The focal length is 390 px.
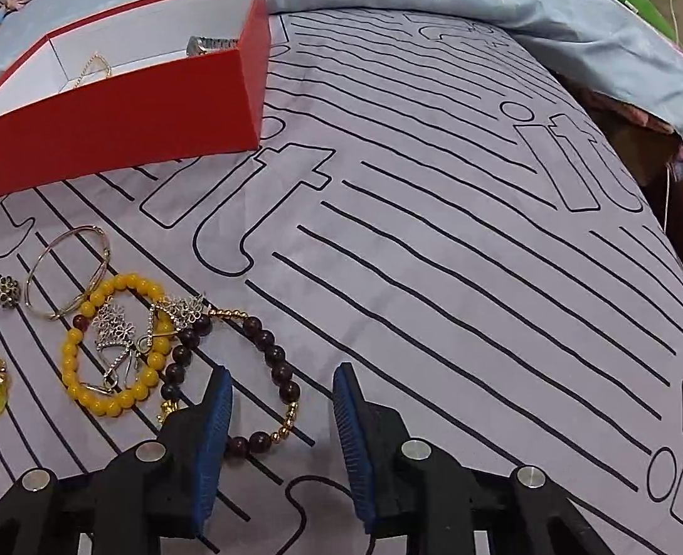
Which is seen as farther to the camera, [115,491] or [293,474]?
[293,474]

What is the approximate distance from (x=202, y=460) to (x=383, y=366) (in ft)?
0.29

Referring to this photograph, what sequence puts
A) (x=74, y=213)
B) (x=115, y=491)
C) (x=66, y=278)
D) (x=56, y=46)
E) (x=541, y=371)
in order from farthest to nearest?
(x=56, y=46) → (x=74, y=213) → (x=66, y=278) → (x=541, y=371) → (x=115, y=491)

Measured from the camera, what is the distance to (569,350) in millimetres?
152

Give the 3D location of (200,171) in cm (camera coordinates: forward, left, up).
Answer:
(20.7, 7.9, 6.1)

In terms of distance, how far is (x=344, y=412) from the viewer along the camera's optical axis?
105mm

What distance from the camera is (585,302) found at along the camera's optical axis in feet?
0.54

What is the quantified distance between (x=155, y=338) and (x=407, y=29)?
0.34 meters

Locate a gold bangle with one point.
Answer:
(68, 269)

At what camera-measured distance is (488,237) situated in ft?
0.60

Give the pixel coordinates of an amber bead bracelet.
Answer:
(112, 341)

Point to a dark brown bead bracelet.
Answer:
[263,388]

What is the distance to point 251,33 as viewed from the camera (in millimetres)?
194

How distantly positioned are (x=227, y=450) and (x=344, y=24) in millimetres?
367

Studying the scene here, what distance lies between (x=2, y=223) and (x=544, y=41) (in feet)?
1.87

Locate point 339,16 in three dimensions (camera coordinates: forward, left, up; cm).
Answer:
(33.2, -0.8, 26.4)

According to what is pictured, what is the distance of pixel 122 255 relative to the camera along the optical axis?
0.18 metres

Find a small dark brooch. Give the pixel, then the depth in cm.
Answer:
[5, 290], 15.5 cm

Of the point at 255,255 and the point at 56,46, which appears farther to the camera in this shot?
the point at 56,46

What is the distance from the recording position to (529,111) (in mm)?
242

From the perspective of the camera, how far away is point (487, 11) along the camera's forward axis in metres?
0.34

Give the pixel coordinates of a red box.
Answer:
(118, 130)

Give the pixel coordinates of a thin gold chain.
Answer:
(91, 68)
